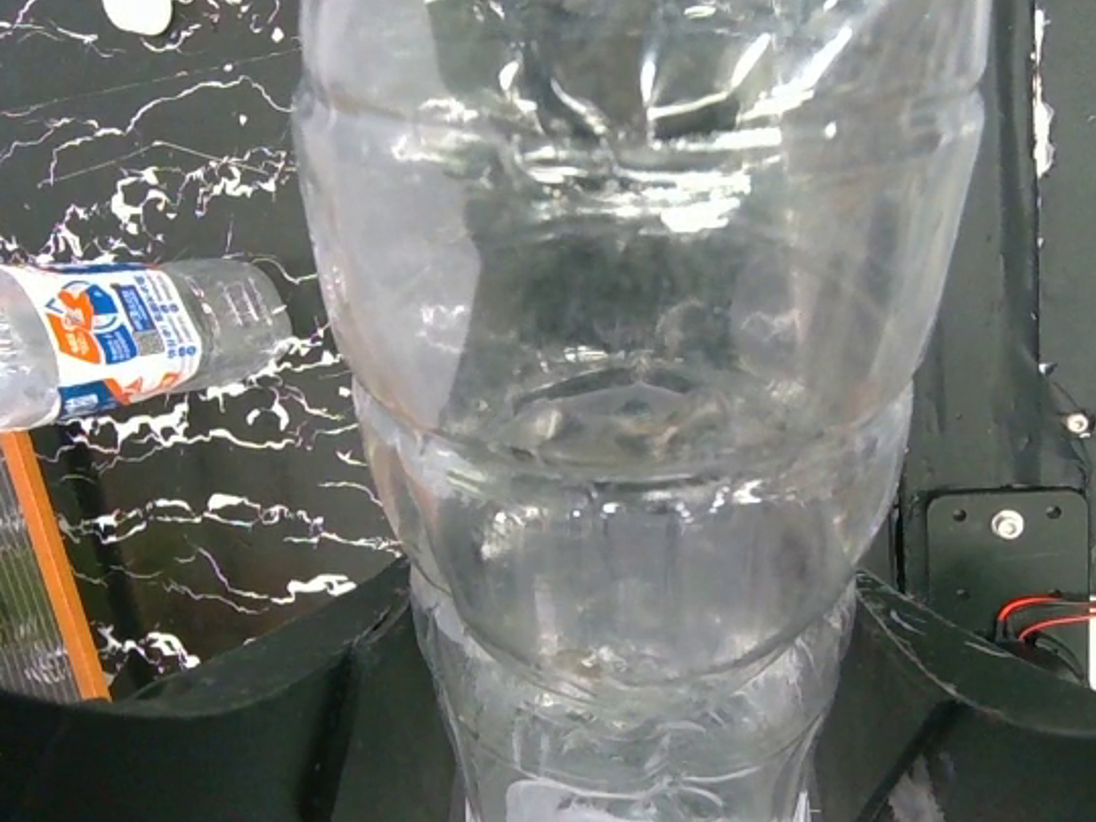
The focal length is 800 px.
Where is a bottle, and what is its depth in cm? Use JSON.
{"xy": [102, 334], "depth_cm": 33.4}
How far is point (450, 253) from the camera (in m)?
0.07
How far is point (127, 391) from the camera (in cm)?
35.2
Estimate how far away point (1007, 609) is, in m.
0.37
